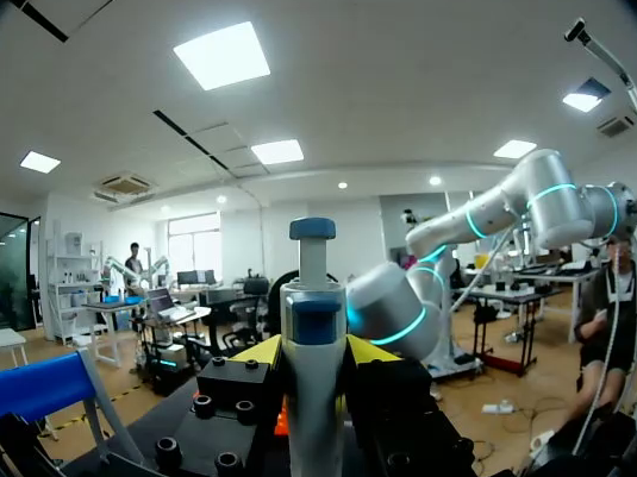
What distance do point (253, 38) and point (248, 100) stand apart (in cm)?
82.6

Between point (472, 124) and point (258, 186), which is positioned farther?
point (258, 186)

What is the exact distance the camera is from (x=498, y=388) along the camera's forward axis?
1381 millimetres

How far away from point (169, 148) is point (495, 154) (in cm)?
488.6

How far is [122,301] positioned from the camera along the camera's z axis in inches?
97.62

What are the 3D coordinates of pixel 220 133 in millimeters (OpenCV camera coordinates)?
(-1090, -1186, 2525)

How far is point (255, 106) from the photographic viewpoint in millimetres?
2153

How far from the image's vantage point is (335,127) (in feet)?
9.03

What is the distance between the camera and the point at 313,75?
1809 millimetres

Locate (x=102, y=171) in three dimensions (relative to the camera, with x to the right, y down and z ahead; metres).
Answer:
(-3.074, -0.981, 2.548)

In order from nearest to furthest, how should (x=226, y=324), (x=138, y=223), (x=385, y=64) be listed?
(x=385, y=64)
(x=226, y=324)
(x=138, y=223)

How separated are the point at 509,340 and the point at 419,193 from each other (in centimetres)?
387.3

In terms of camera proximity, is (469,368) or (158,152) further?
(158,152)

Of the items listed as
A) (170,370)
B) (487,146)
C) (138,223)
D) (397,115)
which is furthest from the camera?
(138,223)

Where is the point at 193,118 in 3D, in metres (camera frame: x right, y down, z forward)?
(-1.240, -1.213, 2.103)

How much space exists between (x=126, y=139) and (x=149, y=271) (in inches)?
65.08

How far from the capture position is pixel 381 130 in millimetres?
2833

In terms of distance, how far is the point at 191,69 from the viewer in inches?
54.60

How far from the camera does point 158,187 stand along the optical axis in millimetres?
3686

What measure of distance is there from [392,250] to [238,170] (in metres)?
3.49

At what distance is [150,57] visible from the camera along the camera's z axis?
1.16 metres

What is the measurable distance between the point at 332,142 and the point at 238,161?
1337 mm
